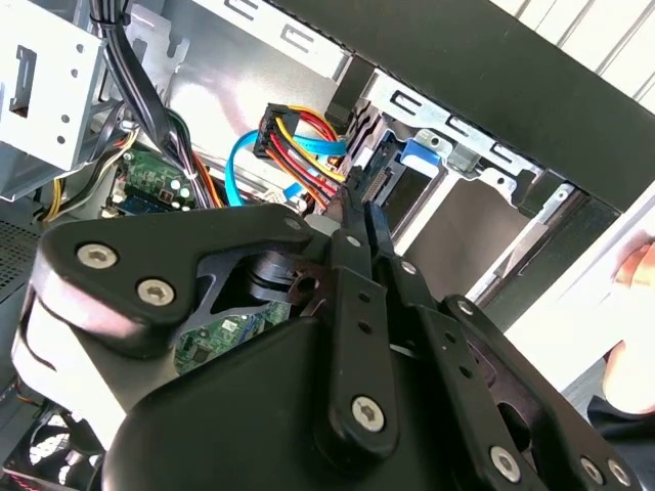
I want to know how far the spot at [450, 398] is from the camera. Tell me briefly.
The camera is 3.0 inches from the spot at [450, 398].
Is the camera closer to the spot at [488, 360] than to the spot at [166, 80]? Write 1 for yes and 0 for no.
1
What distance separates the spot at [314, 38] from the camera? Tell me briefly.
Approximately 5.7 inches.
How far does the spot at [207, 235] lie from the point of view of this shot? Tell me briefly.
Roughly 3.6 inches from the viewpoint.
